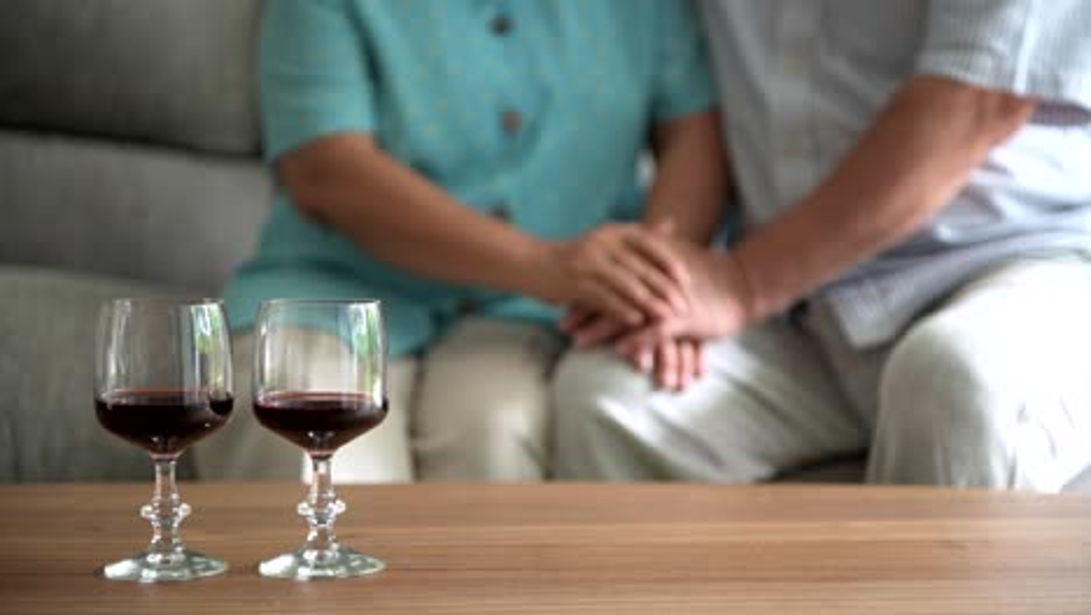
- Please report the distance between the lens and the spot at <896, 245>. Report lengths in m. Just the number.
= 1.90
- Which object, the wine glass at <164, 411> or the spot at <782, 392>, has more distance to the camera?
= spot at <782, 392>
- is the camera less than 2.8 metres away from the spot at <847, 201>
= yes
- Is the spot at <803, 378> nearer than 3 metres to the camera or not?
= yes
